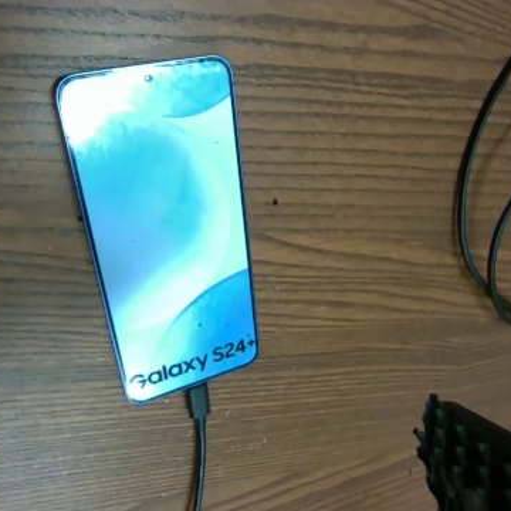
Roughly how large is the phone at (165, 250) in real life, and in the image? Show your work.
True span ≈ 15.6 cm
Edge pixels: (140, 66), (184, 388)
Span in pixels = √((184 − 140)² + (388 − 66)²) = 325 px
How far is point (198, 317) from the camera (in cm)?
23.2
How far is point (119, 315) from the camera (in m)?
0.22
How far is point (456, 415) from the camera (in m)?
0.08
